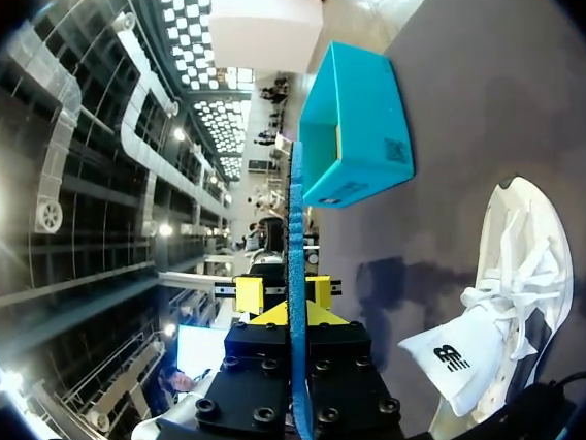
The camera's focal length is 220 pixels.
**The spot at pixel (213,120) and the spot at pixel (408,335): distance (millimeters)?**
~8341 millimeters

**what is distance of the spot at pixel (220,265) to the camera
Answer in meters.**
About 7.06 meters.

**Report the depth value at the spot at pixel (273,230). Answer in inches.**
The spot at pixel (273,230) sits about 111 inches away.

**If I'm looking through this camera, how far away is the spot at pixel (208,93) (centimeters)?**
Its depth is about 638 centimeters.

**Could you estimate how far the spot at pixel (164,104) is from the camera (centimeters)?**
Around 511 centimeters.

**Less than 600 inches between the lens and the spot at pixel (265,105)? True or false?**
true

